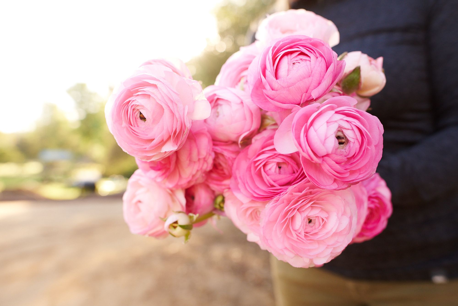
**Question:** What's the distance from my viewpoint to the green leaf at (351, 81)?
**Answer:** 230 mm.

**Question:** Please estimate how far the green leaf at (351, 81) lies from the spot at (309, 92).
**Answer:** 55 mm.

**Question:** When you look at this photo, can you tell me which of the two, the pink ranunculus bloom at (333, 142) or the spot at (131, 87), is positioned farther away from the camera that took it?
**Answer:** The spot at (131, 87).

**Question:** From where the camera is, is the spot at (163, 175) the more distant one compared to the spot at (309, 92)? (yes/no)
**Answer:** Yes.

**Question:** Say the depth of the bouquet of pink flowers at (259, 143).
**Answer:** 221 mm.

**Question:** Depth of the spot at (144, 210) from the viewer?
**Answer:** 258 mm.

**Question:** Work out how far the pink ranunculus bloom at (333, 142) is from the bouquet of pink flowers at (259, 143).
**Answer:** 57 mm.

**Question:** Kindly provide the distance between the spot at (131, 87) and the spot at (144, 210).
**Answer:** 107 mm.

